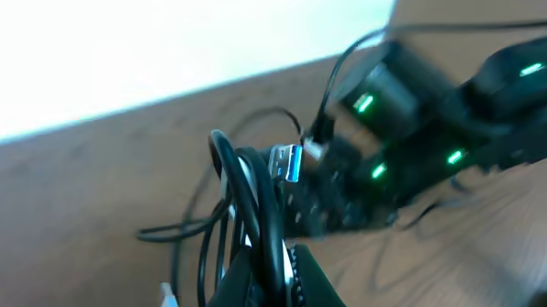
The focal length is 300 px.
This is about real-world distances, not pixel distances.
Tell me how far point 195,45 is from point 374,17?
622 millimetres

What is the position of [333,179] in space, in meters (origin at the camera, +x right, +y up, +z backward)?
(0.058, -0.025, -0.288)

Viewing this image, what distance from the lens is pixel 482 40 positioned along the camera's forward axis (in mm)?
803

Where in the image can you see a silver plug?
(288,162)

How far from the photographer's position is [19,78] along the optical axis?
0.507 meters

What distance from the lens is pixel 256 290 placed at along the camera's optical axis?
7.7cm

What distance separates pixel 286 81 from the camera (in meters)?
0.791

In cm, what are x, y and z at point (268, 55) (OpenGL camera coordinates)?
(-1.4, 26.4, -80.2)

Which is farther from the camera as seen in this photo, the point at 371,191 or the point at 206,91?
the point at 206,91

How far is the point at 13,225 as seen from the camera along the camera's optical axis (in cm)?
41.7

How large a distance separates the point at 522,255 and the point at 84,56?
84.1 centimetres

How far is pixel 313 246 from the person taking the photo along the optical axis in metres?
0.458

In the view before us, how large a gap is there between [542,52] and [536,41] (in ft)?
0.058

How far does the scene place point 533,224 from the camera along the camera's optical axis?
1.773 feet

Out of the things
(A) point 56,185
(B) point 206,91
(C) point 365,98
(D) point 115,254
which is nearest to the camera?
(C) point 365,98

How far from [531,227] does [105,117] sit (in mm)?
839

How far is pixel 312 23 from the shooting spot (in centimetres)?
82.1

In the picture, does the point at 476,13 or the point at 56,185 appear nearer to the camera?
the point at 56,185
